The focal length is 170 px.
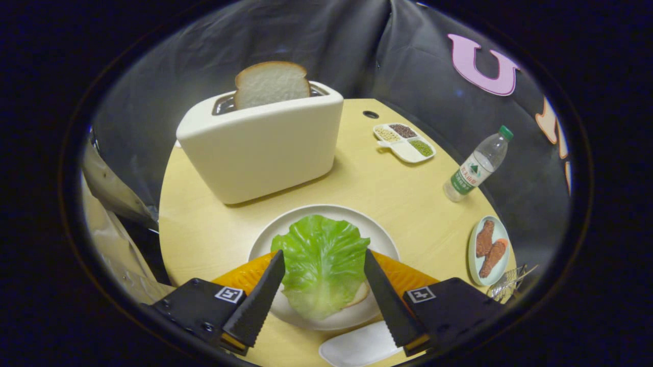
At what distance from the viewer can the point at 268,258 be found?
0.407ft

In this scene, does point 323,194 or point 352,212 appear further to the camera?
point 323,194

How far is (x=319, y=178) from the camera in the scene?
310 mm

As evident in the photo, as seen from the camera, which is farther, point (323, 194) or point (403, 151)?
point (403, 151)

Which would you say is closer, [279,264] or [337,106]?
[279,264]

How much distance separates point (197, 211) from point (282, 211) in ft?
0.555

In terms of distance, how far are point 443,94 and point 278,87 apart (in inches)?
21.80

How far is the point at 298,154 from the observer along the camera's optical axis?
22.0 cm

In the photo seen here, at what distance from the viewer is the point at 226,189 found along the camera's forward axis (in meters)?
0.209

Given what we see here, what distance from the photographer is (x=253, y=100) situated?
159 millimetres

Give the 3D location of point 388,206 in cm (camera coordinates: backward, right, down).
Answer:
(-29.0, 10.4, 3.5)

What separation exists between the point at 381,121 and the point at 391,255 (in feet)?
1.481

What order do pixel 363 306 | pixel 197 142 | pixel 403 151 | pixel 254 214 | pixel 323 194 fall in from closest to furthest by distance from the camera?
pixel 197 142, pixel 363 306, pixel 254 214, pixel 323 194, pixel 403 151

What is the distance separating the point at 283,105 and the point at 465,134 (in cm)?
57.0

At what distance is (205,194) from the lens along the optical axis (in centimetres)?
25.3

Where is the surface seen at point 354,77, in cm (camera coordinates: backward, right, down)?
(-57.4, 10.5, -57.1)

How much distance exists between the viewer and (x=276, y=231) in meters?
0.216

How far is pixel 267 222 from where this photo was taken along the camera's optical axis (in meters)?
0.245

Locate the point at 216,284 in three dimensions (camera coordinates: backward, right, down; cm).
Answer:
(-6.4, -6.6, 6.3)

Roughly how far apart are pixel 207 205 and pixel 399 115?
0.662 metres

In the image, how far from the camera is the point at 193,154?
0.134 m

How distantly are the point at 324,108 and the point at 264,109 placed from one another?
69 millimetres

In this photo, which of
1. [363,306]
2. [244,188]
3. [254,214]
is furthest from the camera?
[254,214]
